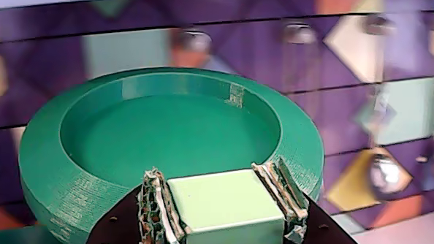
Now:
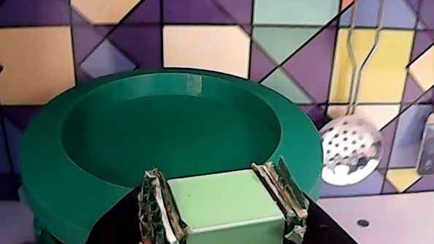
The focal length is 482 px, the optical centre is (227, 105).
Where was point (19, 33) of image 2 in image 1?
out of view
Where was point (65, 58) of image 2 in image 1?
out of view
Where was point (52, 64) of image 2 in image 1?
out of view
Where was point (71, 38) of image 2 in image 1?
out of view
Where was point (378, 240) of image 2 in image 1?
out of view
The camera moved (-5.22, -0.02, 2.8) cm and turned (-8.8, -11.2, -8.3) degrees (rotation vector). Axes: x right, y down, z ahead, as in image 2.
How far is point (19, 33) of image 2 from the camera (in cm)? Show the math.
In image 1: out of view, so can't triangulate
Depth ≈ 33.2 cm
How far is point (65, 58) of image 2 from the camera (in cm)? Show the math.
In image 1: out of view, so can't triangulate
Depth ≈ 34.2 cm
